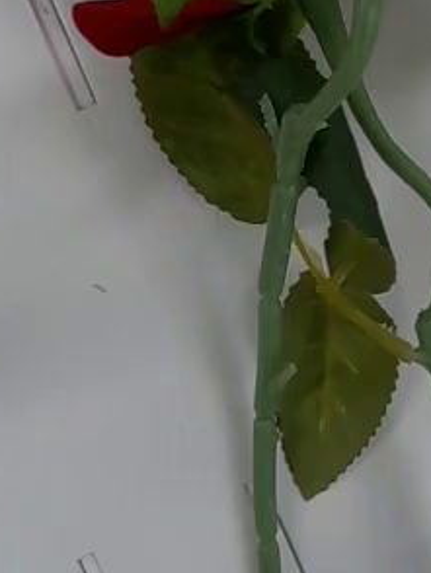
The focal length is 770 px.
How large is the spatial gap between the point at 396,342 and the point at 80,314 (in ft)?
0.252

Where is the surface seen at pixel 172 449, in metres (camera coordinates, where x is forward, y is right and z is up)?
(0.194, -0.011, -0.041)

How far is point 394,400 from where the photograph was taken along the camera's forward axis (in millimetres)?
195

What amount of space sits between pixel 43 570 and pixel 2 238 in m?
0.084

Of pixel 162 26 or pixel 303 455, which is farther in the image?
pixel 303 455

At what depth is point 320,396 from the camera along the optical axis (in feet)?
0.593

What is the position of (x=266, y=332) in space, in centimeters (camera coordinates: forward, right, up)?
(18.9, 1.3, -1.1)

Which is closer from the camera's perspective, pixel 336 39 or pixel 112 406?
pixel 336 39

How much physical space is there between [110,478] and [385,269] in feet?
0.286

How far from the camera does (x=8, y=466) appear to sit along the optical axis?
7.59 inches

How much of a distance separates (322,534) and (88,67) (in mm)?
132

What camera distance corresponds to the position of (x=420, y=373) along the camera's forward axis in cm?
19.6

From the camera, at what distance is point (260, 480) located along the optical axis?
19.3 centimetres

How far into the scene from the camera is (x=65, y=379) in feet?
0.630

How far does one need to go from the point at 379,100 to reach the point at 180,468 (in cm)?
10.6

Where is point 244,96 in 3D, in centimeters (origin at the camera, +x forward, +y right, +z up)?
(17.7, 0.7, 4.4)

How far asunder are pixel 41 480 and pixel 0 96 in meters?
0.095

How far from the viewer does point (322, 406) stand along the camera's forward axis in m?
0.182

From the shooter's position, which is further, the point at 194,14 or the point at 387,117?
the point at 387,117

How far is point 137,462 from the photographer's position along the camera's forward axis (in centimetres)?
19.4

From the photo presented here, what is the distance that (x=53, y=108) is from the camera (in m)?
0.188
